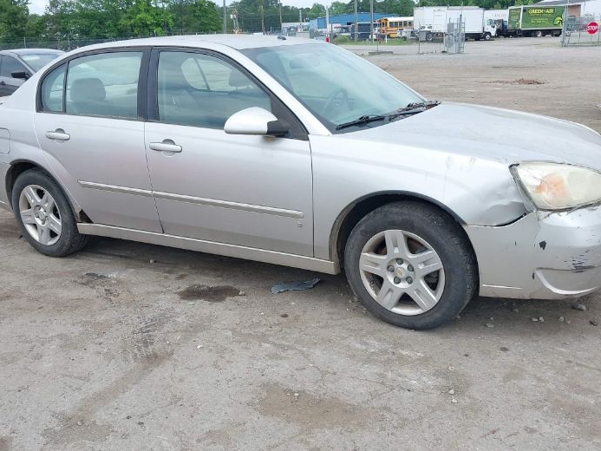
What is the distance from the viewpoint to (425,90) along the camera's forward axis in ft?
55.2

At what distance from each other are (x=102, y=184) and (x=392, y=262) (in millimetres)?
2240

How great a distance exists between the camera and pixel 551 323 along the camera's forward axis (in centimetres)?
385

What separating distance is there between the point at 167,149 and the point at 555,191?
241 centimetres

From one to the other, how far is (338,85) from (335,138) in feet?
2.44

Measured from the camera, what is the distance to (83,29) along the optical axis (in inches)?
2788

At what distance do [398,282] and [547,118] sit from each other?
1.80 metres

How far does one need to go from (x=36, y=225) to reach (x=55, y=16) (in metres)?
79.7

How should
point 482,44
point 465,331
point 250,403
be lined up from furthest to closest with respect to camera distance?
point 482,44
point 465,331
point 250,403

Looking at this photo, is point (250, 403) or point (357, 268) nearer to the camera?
point (250, 403)

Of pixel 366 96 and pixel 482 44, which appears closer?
pixel 366 96

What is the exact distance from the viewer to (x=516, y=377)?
3285 millimetres

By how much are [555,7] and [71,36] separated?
42.5m

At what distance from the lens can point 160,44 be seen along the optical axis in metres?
4.63

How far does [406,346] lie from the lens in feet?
12.0

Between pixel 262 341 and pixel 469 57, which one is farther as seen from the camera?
pixel 469 57

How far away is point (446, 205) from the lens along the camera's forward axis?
3484mm

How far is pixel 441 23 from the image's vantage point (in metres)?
60.1

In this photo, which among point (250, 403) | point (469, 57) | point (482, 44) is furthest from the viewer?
point (482, 44)

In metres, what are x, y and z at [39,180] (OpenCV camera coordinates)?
(-2.04, -0.35, 5.17)

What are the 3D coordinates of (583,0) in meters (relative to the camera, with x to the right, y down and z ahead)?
(25.38, -20.20, 59.88)

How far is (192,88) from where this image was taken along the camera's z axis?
4427mm

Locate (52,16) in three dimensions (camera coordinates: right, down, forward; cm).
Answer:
(-2846, -2402, 7623)
